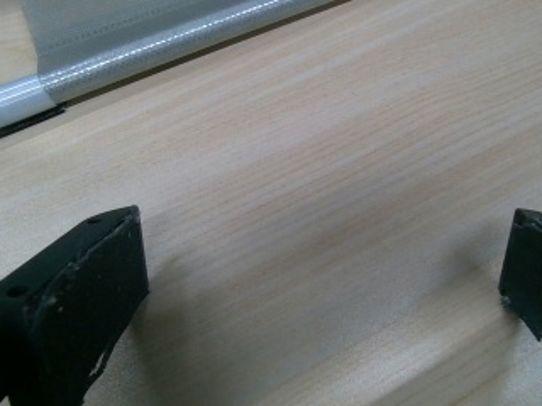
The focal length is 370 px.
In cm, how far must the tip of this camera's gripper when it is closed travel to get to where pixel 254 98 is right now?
5.0

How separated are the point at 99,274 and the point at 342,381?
0.060 meters

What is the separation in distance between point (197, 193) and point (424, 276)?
0.225ft

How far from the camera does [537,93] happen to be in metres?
0.121

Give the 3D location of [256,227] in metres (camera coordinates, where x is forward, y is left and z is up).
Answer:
(0.105, 0.004, -0.007)

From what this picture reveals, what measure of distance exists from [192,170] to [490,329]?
94mm

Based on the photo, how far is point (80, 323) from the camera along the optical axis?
2.53 inches

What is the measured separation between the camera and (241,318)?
9.5 cm

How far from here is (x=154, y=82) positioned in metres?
0.131

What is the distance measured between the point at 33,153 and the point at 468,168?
0.449 feet

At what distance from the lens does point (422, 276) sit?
0.097 metres

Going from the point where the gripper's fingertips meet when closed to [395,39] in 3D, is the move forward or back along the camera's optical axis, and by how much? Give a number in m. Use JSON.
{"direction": "forward", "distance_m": 0.022}

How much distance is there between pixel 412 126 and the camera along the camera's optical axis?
11.8 cm

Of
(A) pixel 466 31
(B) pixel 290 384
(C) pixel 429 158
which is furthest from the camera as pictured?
(A) pixel 466 31

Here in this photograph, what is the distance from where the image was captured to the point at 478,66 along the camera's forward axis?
0.127 metres

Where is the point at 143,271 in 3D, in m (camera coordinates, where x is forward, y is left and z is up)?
(0.089, 0.030, -0.016)

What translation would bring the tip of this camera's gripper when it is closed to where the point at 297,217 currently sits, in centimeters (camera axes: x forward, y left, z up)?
(-0.7, 0.8, 0.3)

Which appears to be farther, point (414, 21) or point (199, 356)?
point (414, 21)

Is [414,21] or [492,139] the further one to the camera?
[414,21]

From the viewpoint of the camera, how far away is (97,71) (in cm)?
12.2

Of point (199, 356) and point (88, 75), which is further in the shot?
point (88, 75)

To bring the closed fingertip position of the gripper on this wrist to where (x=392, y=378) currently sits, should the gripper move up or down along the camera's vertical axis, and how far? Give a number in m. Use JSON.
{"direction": "down", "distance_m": 0.035}

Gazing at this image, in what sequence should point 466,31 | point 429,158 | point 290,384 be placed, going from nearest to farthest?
point 290,384 < point 429,158 < point 466,31

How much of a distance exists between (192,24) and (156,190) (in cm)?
6.0

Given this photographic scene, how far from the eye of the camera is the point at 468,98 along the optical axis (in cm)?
12.1

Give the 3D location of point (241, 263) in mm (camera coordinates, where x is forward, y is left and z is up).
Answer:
(101, 8, -16)

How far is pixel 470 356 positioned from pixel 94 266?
0.087m
